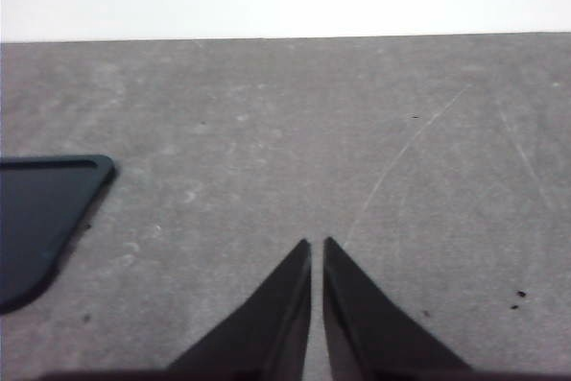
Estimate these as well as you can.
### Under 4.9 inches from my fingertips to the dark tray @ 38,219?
nope

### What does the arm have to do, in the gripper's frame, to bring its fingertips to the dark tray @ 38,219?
left 8.0 inches, down 3.6 inches, forward 6.8 inches

